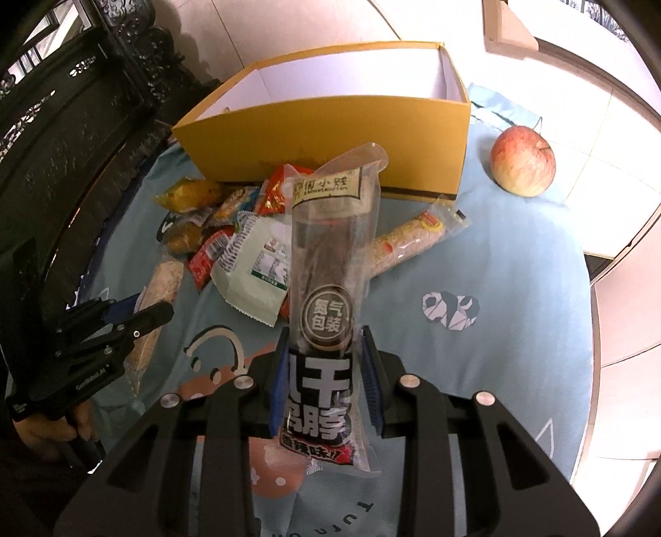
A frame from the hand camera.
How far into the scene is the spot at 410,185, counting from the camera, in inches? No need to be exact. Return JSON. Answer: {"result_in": 9}
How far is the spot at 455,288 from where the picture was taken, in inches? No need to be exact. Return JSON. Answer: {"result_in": 8}
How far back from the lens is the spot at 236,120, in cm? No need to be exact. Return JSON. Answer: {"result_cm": 21}
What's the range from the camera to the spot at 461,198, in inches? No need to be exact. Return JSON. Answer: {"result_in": 9}
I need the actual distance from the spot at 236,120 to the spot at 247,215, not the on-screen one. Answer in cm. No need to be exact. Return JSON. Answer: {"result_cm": 10}
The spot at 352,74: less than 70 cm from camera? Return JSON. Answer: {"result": true}
